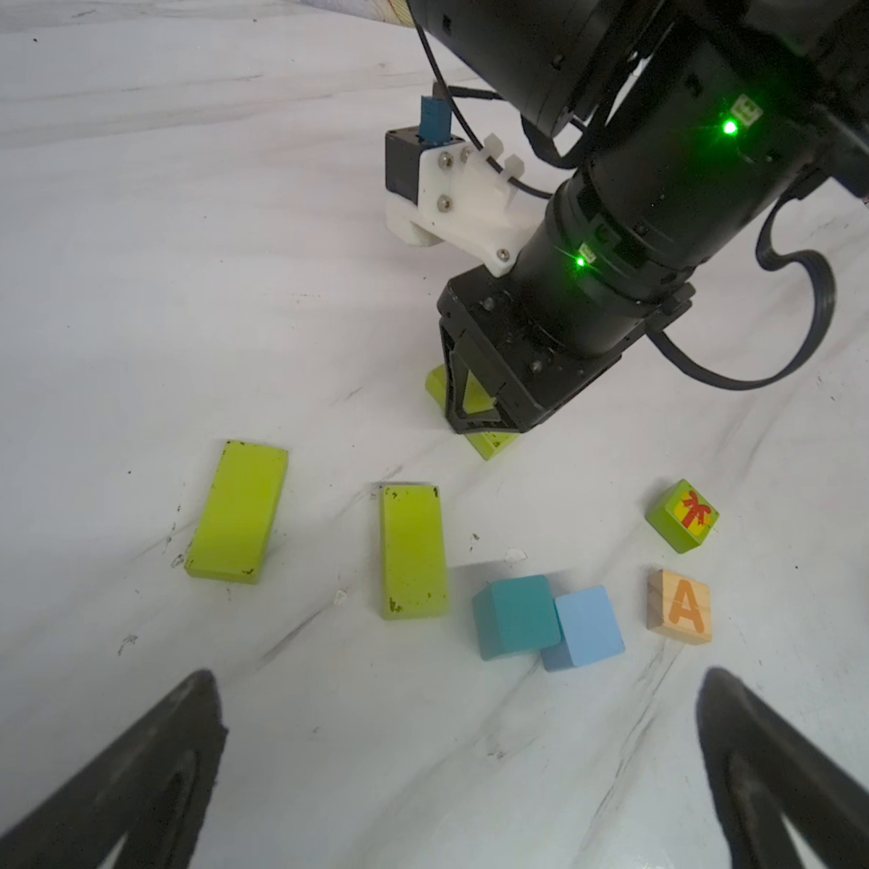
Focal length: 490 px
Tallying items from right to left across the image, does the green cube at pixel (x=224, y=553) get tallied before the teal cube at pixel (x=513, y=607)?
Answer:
no
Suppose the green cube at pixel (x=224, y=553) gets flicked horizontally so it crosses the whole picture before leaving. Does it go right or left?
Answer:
right
